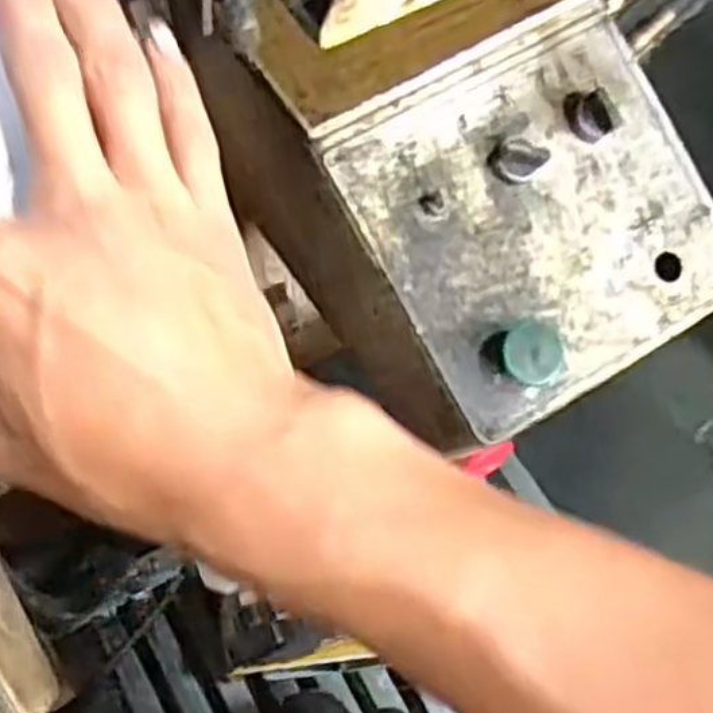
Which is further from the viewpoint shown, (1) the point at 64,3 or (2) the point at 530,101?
(2) the point at 530,101

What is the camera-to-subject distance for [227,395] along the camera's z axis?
0.247 m

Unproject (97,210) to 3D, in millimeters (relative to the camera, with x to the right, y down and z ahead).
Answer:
(-72, -40, 257)

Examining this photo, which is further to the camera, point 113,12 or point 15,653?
point 15,653

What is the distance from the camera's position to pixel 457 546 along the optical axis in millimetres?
221

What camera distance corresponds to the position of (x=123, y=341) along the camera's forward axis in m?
0.244

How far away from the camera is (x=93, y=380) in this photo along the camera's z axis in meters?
0.241

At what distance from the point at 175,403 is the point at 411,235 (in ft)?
1.208

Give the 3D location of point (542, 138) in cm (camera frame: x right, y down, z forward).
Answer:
(12.2, -14.3, 61.7)

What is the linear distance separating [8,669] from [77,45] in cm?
38.9

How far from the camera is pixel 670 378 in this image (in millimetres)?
1424

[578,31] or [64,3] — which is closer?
[64,3]

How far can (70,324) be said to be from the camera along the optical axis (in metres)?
0.242

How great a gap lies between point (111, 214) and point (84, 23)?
0.228 ft

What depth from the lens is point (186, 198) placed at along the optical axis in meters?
0.280

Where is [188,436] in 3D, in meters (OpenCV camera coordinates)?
(-0.044, 0.021, 0.237)

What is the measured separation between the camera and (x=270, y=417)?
245 mm

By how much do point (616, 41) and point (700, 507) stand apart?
2.965 feet

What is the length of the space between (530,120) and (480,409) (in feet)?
0.636

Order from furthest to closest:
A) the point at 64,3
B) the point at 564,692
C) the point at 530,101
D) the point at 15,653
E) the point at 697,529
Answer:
the point at 697,529, the point at 530,101, the point at 15,653, the point at 64,3, the point at 564,692

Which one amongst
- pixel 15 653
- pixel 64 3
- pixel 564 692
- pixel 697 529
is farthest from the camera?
pixel 697 529

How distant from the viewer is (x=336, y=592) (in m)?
0.223

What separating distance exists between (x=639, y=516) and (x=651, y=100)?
34.79 inches
